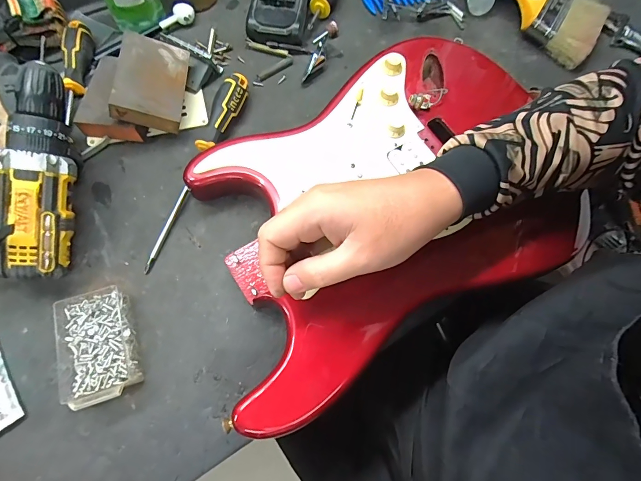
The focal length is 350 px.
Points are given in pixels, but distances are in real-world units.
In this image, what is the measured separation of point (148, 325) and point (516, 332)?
1.107 ft

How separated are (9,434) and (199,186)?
0.889 ft

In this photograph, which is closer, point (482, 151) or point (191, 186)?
point (482, 151)

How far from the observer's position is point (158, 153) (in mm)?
412

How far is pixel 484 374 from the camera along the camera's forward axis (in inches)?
11.80

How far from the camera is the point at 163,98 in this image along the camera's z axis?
395mm

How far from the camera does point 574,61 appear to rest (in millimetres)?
470

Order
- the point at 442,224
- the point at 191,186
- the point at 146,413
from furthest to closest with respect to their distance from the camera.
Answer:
the point at 191,186 > the point at 146,413 > the point at 442,224

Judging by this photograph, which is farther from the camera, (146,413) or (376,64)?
(376,64)

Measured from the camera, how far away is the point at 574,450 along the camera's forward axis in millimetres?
208

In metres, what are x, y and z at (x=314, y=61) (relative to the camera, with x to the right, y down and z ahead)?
(-0.009, -0.241, 0.471)

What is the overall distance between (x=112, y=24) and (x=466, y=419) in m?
0.634

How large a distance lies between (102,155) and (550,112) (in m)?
0.461

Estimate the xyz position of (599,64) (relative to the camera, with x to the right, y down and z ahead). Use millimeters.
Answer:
(402, -254, 505)

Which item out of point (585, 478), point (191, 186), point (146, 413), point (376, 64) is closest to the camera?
point (585, 478)

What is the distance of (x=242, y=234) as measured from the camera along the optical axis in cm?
38.1

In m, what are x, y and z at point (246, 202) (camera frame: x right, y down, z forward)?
(-0.083, -0.042, 0.394)

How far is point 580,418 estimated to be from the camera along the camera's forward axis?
20.8cm

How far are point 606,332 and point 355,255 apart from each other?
0.646ft

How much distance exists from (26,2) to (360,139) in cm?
44.5

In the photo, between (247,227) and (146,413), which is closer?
(146,413)

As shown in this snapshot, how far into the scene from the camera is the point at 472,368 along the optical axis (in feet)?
1.001

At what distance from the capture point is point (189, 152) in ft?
1.346
